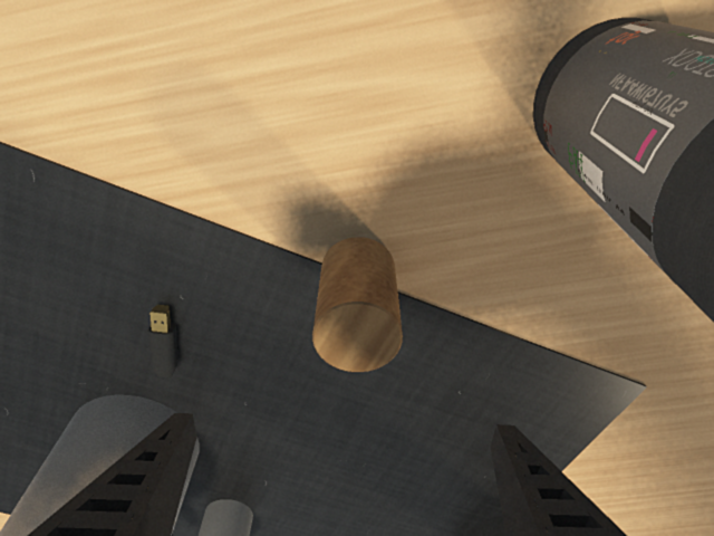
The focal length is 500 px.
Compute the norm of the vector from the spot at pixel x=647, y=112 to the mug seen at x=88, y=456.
I'd say 283 mm.
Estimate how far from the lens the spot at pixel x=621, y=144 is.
The depth is 138 mm.
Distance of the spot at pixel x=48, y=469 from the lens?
The depth is 257 mm.
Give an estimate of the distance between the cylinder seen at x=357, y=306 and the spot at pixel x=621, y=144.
About 103 mm.
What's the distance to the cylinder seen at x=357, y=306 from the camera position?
That's 193 mm.
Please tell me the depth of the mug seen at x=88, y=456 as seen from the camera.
Close to 258 mm.
